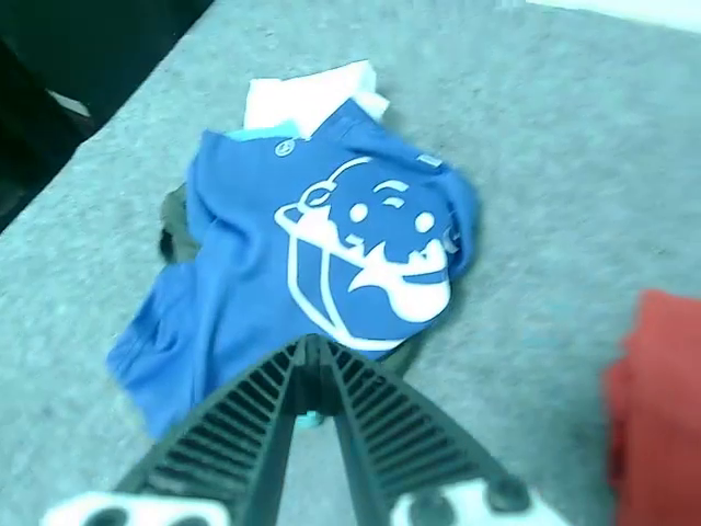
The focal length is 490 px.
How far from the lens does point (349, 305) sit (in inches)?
11.96

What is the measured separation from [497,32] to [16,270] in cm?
47.8

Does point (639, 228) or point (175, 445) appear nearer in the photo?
point (175, 445)

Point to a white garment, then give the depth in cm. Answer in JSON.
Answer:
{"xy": [306, 94], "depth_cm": 40.8}

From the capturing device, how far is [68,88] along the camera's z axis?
81.7cm

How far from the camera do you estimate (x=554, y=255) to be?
347 mm

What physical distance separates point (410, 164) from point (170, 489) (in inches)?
11.61

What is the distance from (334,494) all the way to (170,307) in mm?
163

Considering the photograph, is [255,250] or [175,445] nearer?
[175,445]

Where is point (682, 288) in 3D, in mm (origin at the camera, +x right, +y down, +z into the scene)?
(217, 16, 322)

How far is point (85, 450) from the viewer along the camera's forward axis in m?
0.335

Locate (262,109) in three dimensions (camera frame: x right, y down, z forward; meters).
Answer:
(-0.073, -0.131, 0.417)

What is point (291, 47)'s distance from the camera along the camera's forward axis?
499 mm

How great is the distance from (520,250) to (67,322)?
1.145 ft

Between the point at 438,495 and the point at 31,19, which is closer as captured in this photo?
the point at 438,495

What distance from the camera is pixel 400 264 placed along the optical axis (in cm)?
31.0

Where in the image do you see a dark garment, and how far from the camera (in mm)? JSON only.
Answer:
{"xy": [176, 230], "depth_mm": 358}

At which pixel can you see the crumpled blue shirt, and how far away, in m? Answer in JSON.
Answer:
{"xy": [274, 242], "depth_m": 0.307}

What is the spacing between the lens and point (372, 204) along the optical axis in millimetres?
319

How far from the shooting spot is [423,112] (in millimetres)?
431
